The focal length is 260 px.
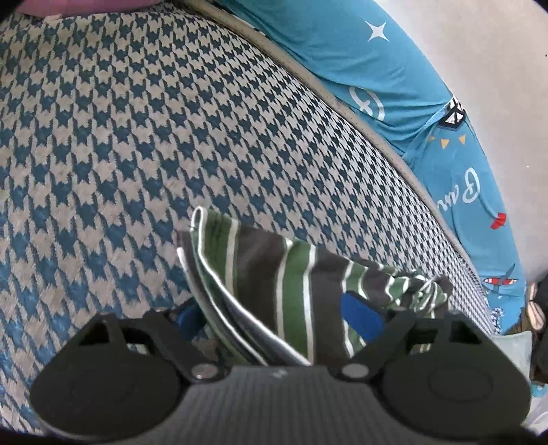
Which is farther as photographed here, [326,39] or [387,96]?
[387,96]

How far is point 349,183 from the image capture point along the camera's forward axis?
0.942 feet

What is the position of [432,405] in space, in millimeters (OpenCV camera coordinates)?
(37, 40, 43)

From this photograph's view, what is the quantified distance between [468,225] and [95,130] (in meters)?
0.690

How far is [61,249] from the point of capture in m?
0.100

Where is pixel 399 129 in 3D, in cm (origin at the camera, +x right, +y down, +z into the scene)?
(21.3, -18.7, 38.9)

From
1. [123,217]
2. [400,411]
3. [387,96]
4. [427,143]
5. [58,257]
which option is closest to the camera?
[400,411]

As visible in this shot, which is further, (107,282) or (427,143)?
(427,143)

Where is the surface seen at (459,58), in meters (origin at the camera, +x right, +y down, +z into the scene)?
(0.348, -0.342, 0.308)

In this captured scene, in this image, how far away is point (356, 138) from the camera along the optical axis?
344 millimetres

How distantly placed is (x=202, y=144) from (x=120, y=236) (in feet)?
0.312

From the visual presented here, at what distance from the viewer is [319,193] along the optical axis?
248 mm

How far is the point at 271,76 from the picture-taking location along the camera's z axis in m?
0.276

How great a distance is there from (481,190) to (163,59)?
2.054 feet

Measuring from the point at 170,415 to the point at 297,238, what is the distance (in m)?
0.170

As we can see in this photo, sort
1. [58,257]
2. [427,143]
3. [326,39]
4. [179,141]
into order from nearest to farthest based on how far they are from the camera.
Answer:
1. [58,257]
2. [179,141]
3. [326,39]
4. [427,143]

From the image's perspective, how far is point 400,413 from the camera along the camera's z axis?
1.70 inches

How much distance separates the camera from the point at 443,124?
1.196 feet

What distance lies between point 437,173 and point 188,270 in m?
0.493

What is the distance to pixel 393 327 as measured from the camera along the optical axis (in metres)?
0.077

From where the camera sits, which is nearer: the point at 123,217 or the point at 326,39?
the point at 123,217

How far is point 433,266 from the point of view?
0.383 metres

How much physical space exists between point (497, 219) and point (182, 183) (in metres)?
0.697
